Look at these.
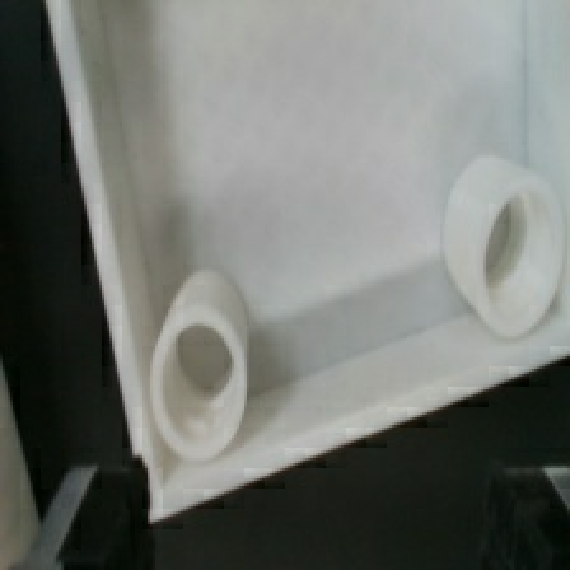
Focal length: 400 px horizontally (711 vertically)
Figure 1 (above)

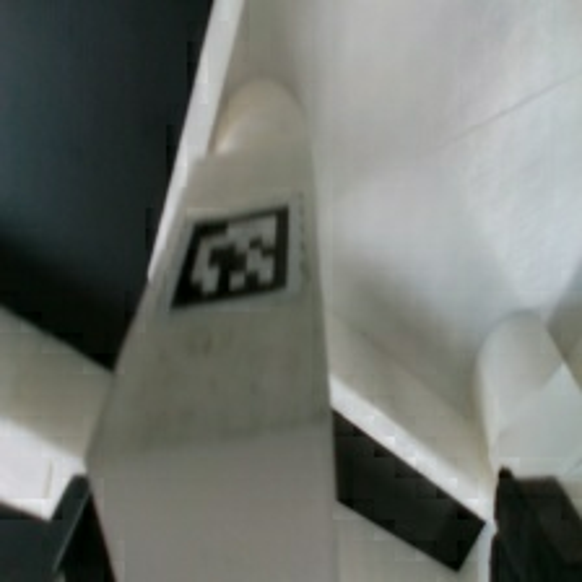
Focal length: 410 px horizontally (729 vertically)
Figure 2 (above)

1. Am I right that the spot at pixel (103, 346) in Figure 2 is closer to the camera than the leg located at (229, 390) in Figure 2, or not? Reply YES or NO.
NO
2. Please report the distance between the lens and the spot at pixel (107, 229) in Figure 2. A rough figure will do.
The depth is 6 inches.
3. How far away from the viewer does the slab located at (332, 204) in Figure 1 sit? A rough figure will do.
Close to 6 inches.
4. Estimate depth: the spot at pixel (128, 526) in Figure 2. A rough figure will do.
The camera is 2 inches from the spot at pixel (128, 526) in Figure 2.
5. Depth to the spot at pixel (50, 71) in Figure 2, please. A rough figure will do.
Maybe 5 inches.
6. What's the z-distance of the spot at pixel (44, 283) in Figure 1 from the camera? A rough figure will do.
Close to 6 inches.
